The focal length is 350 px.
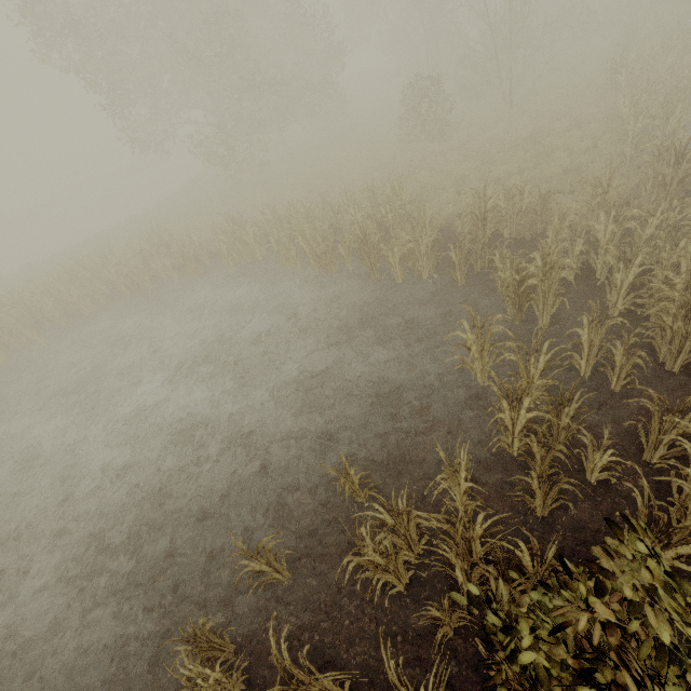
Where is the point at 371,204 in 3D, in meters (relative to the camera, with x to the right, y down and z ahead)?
(0.88, -4.70, 11.52)

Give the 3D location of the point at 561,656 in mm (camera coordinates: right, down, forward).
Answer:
(1462, 2104, 2334)

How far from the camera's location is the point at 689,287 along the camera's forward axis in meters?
5.43

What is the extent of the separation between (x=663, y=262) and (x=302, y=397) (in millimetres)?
7990

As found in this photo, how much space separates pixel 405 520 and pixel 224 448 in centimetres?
481

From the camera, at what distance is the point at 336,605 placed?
497 centimetres

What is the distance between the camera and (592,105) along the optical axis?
14.7m

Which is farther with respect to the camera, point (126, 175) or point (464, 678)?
point (126, 175)

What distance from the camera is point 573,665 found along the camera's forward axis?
2.33m

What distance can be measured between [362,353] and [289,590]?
5.05 meters

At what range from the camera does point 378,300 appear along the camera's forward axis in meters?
10.1

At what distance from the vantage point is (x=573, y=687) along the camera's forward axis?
2469mm

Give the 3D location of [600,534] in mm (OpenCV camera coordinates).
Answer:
(3424, 2541, 4633)

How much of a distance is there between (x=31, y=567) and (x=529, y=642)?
9.28m

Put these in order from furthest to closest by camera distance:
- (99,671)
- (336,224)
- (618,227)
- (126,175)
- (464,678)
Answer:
(126,175) → (336,224) → (618,227) → (99,671) → (464,678)

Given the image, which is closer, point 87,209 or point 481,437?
point 481,437

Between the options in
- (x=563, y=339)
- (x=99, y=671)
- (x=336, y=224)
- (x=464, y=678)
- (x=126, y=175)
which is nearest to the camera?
(x=464, y=678)

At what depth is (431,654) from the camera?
14.1ft

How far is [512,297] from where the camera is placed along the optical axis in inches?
300

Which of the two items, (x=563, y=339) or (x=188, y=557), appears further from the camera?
(x=563, y=339)

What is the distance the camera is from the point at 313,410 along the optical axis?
7785 mm

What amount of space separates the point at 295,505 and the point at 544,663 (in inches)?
180
